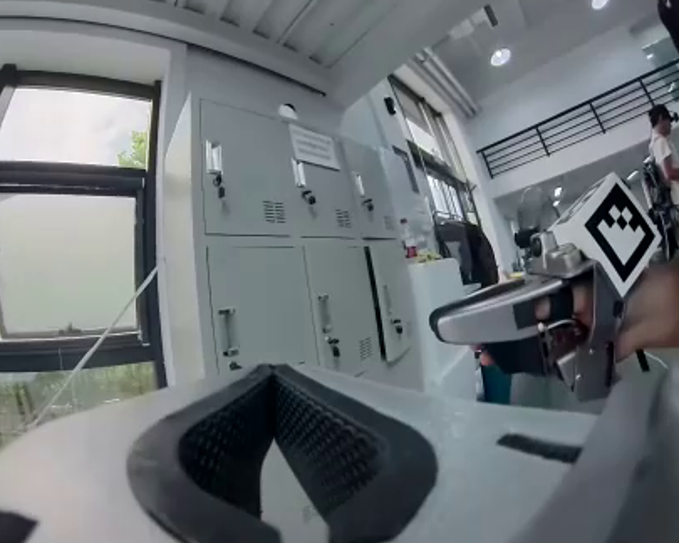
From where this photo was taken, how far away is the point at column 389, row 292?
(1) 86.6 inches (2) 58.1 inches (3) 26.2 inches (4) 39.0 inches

(4) 39.0 inches

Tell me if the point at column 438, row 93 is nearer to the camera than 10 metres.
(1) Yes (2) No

(1) Yes

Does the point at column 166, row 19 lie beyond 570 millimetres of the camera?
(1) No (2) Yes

(2) Yes

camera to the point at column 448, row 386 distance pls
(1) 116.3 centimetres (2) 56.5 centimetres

(1) 116.3 centimetres

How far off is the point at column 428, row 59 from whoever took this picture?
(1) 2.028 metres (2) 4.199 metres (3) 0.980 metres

(2) 4.199 metres

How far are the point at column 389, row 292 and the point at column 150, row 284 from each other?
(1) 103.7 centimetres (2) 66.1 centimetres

(1) 103.7 centimetres

